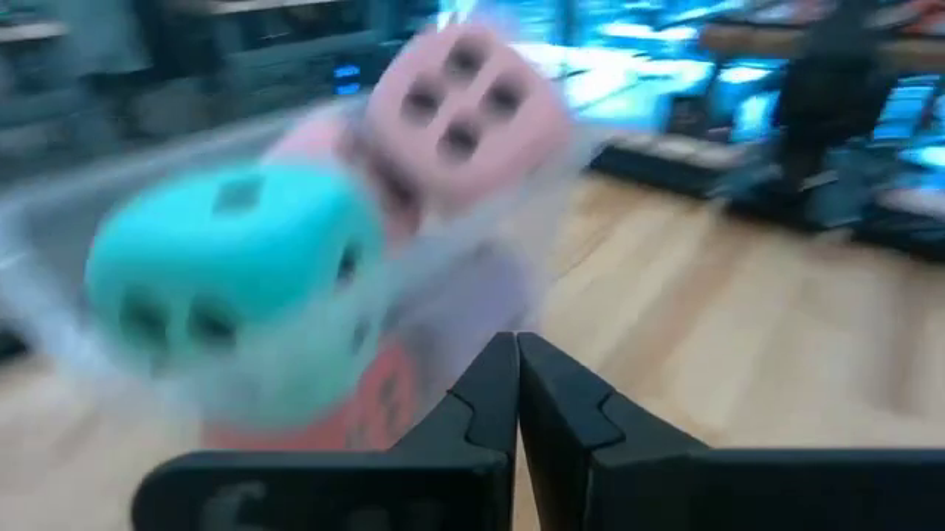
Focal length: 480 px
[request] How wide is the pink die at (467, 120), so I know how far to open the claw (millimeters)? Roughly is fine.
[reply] About 71 millimeters.
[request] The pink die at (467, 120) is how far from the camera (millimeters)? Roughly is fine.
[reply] About 202 millimeters.
